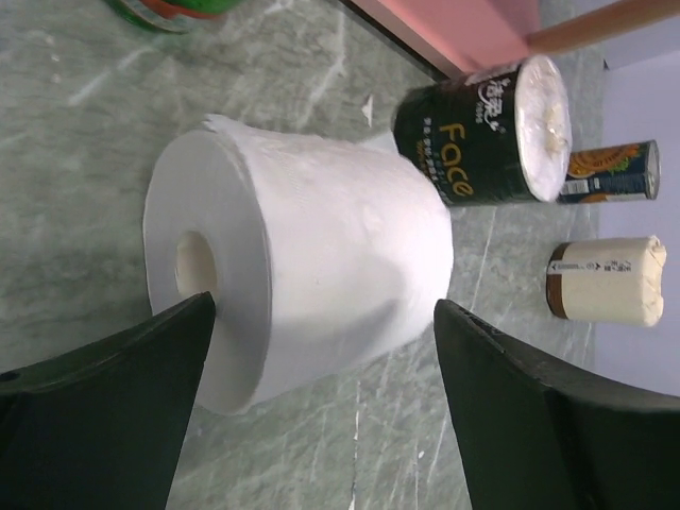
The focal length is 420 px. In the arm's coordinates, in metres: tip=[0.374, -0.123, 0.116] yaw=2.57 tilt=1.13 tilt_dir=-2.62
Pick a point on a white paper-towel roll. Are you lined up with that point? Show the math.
White paper-towel roll: at (317, 238)
Spot straight below the gripper: (322, 307)
Offset right in the picture ≈ -0.012 m
Offset up in the picture ≈ 0.022 m
Picture right, in the arm's axes = (cos(yaw), sin(yaw)) = (cos(2.57), sin(2.57)) = (-0.841, 0.541)
Picture up, in the arm's axes = (-sin(yaw), cos(yaw)) = (-0.541, -0.841)
Move = offset right * picture right + offset up * picture up = -0.012 * (-0.841, 0.541) + 0.022 * (-0.541, -0.841) = (-0.002, -0.025) m
Target = tip + move = (0.374, -0.123) + (-0.002, -0.025) = (0.372, -0.148) m
Length of the move = sqrt((-0.002)^2 + (-0.025)^2) = 0.025 m
Lined up (within 0.02 m)? 0.025 >= 0.02, so no
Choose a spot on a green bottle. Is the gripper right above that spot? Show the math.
Green bottle: at (175, 16)
Spot straight below the gripper: (322, 307)
Offset right in the picture ≈ -0.031 m
Offset up in the picture ≈ 0.124 m
Picture right, in the arm's axes = (cos(yaw), sin(yaw)) = (cos(2.57), sin(2.57)) = (-0.841, 0.541)
Picture up, in the arm's axes = (-sin(yaw), cos(yaw)) = (-0.541, -0.841)
Move = offset right * picture right + offset up * picture up = -0.031 * (-0.841, 0.541) + 0.124 * (-0.541, -0.841) = (-0.041, -0.121) m
Target = tip + move = (0.374, -0.123) + (-0.041, -0.121) = (0.333, -0.244) m
Length of the move = sqrt((-0.041)^2 + (-0.121)^2) = 0.128 m
Lined up (within 0.02 m)? 0.128 >= 0.02, so no
